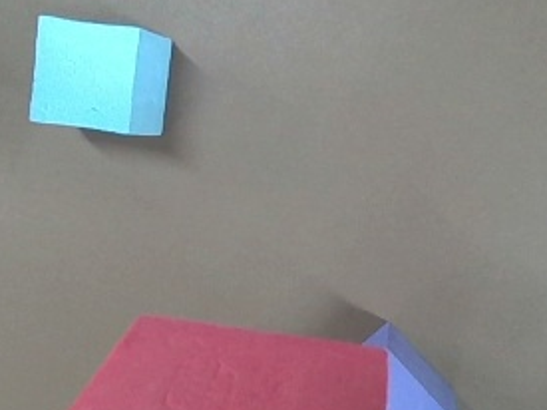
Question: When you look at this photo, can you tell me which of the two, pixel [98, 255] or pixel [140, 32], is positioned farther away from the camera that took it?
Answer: Pixel [98, 255] is farther.

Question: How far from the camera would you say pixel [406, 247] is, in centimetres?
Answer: Looks like 47.0 cm.

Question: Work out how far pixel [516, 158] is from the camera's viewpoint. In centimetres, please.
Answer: Approximately 45.5 cm.

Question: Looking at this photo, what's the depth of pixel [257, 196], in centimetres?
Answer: About 48.1 cm.

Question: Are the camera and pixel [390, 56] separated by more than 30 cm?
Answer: Yes.

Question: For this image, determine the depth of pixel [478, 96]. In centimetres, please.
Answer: 45.5 cm, roughly.

